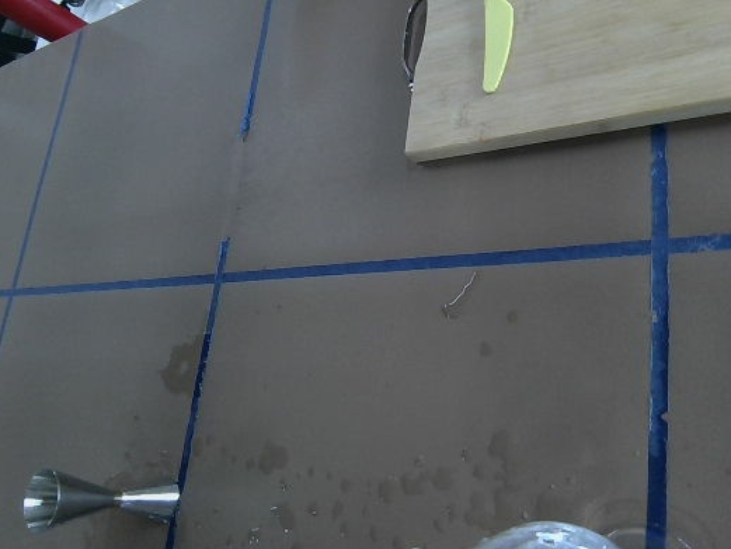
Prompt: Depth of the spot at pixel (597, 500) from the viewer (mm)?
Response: 376

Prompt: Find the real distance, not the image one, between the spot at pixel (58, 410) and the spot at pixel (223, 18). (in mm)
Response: 480

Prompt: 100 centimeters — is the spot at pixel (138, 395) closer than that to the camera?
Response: Yes.

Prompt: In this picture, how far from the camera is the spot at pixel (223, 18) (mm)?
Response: 752

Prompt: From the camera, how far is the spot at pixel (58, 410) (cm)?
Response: 73.1

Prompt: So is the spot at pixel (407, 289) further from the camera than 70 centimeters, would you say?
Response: No.

